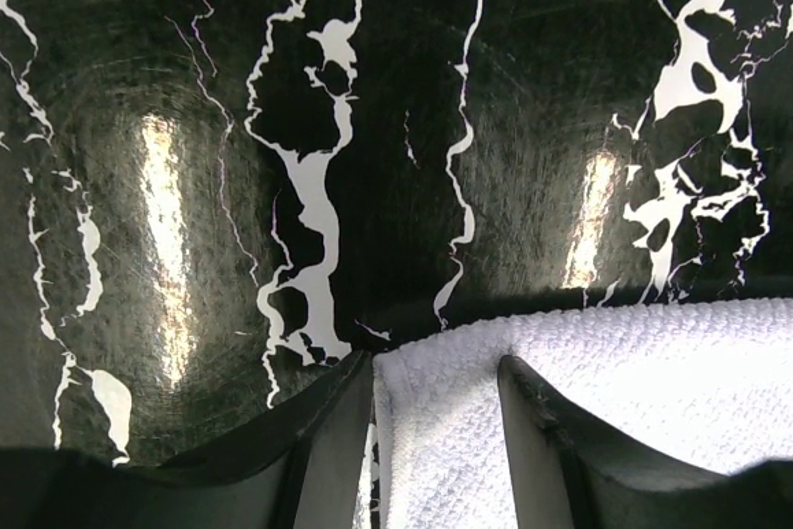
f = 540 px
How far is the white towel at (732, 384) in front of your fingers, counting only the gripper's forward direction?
1.0 centimeters
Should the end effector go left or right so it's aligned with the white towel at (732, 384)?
right
